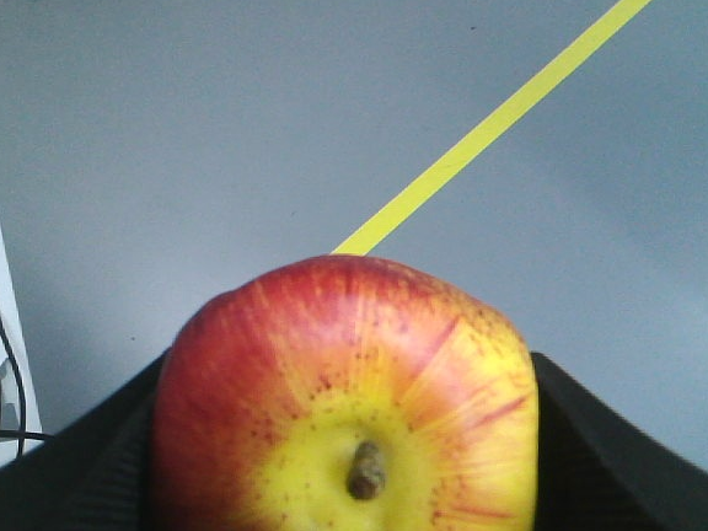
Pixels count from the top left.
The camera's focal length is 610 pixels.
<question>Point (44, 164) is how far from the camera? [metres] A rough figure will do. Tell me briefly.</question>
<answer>Looks like 1.5 m.</answer>
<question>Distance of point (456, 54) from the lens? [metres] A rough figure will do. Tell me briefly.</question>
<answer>1.5 m or so.</answer>
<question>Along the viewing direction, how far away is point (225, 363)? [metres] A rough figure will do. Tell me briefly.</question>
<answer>Somewhere near 0.1 m.</answer>
